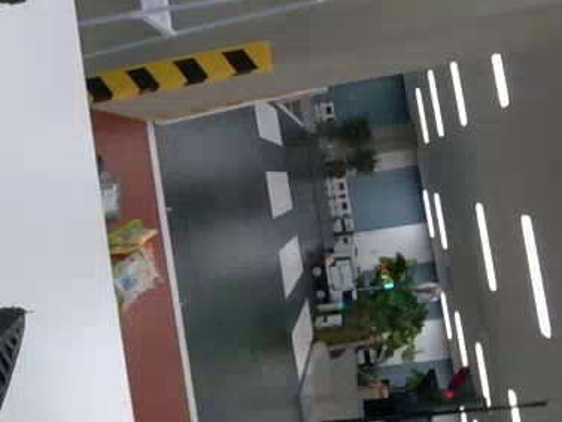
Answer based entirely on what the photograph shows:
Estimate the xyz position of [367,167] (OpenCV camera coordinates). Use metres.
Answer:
(1.576, -0.806, 10.780)

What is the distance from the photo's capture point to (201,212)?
12.651ft

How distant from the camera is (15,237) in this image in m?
0.406

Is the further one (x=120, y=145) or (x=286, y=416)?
(x=286, y=416)

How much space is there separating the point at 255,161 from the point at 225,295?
2.256 metres

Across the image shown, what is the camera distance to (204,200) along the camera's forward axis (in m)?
3.983

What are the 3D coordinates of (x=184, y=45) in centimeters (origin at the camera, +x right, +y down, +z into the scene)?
(-36.0, -61.5, 211.9)

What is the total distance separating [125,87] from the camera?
2.184m

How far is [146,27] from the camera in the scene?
2117mm

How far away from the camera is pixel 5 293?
15.29 inches

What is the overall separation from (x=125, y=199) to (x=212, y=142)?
184.6cm

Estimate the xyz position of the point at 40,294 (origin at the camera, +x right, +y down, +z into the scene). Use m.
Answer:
(-0.176, 0.061, 0.429)

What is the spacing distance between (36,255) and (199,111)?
8.573ft

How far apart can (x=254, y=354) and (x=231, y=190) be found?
1.315m

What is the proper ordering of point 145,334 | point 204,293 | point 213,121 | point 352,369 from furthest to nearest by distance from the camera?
point 352,369, point 213,121, point 204,293, point 145,334

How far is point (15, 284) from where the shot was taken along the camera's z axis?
0.400 metres

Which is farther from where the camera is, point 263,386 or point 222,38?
point 263,386

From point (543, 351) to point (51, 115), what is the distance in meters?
7.073

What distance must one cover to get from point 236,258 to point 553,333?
3493 mm

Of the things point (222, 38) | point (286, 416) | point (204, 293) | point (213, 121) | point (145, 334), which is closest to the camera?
point (222, 38)

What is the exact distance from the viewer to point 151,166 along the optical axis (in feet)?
9.939

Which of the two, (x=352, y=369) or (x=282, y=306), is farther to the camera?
(x=352, y=369)

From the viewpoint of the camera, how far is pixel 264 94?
8.923 ft
